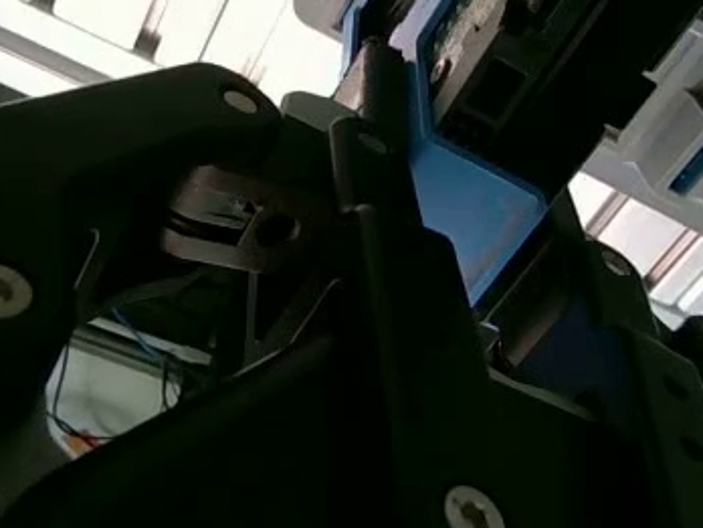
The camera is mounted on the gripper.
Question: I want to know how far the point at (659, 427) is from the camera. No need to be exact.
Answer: 0.09 m.

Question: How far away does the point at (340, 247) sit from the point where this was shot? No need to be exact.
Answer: The depth is 0.10 m.

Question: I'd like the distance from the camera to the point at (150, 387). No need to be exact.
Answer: 1.34 m from the camera.

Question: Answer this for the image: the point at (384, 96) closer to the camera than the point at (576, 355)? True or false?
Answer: false

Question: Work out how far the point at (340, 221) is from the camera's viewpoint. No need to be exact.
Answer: The camera is 0.10 m from the point at (340, 221).

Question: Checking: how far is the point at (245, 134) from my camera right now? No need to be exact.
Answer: 0.11 m, roughly.

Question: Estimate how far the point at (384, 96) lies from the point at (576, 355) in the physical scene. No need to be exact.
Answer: Estimated: 0.06 m.

